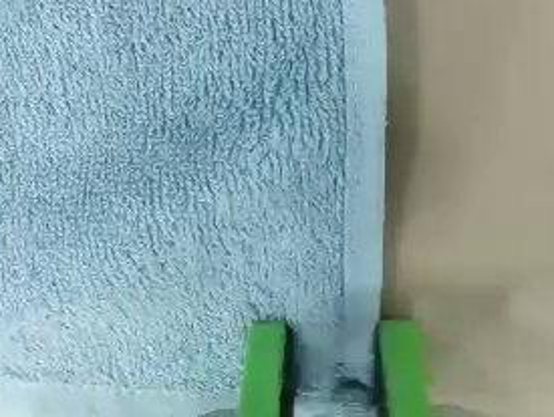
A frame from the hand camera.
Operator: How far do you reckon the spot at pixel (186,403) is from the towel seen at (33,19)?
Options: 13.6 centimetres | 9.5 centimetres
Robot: 9.5 centimetres
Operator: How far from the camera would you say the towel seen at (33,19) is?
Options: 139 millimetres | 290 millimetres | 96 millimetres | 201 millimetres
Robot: 139 millimetres
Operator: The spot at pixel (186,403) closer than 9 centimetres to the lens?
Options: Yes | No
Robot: No
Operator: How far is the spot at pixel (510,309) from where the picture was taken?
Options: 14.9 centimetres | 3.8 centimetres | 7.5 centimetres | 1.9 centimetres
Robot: 14.9 centimetres
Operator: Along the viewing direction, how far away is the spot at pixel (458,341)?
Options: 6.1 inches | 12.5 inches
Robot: 6.1 inches
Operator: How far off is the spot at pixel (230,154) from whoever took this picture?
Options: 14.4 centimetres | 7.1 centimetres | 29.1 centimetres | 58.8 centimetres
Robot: 14.4 centimetres
